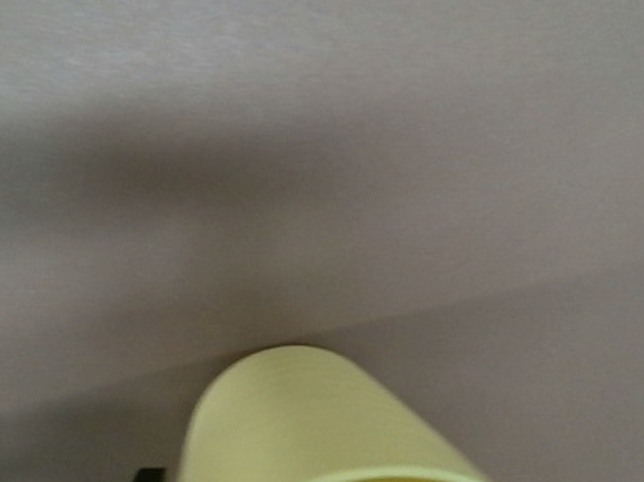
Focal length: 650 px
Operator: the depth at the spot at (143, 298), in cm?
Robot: about 17.3 centimeters
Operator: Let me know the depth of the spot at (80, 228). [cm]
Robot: about 16.5 centimeters
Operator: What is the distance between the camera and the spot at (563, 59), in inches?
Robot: about 7.3 inches
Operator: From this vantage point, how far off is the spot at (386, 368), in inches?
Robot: about 7.7 inches
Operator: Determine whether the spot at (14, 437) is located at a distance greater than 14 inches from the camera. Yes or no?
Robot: no
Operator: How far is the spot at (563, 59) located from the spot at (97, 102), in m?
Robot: about 0.126 meters
